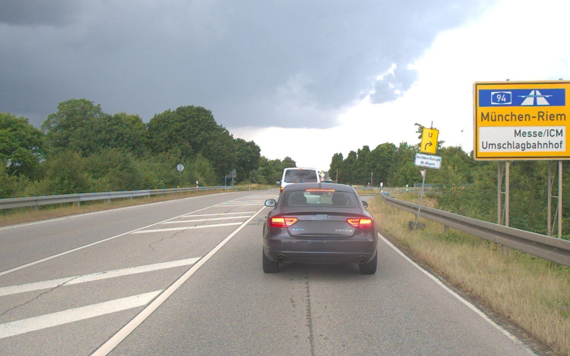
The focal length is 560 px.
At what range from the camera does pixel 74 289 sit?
25.2 feet

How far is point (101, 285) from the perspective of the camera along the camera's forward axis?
7911mm

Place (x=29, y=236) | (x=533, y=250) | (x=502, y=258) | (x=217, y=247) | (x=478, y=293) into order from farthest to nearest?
(x=29, y=236), (x=217, y=247), (x=502, y=258), (x=533, y=250), (x=478, y=293)

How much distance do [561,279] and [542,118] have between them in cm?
474

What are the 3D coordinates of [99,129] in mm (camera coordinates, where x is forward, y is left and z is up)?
(73723, 24118, 5938)

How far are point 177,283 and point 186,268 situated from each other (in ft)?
4.38

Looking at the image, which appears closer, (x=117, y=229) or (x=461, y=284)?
(x=461, y=284)

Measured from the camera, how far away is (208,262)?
10.1m

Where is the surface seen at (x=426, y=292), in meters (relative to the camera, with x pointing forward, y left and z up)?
(7.49, -1.89, -1.47)

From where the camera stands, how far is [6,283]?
796 cm

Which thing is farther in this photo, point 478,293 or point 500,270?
point 500,270

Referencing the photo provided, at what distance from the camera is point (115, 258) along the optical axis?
1053 cm

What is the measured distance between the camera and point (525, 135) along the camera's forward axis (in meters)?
11.0

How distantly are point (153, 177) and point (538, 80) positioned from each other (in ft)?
113

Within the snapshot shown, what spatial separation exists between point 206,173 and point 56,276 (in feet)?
201

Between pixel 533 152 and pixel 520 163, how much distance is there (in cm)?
134

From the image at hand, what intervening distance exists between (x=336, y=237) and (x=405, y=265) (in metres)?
2.37

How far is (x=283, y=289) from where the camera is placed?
7782 millimetres

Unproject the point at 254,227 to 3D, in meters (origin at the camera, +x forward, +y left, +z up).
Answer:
(17.67, 0.97, -1.46)

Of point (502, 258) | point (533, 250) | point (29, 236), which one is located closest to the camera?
point (533, 250)

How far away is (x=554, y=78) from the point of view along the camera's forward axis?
11227 mm

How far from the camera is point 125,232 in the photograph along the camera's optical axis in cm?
1534

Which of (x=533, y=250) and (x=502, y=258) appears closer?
(x=533, y=250)
